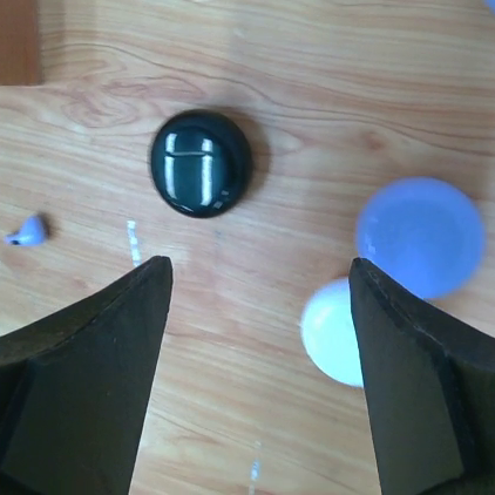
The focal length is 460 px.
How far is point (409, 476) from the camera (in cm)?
8.6
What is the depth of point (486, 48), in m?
0.17
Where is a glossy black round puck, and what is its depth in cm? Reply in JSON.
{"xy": [201, 155], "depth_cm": 19.5}
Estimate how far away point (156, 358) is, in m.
0.14
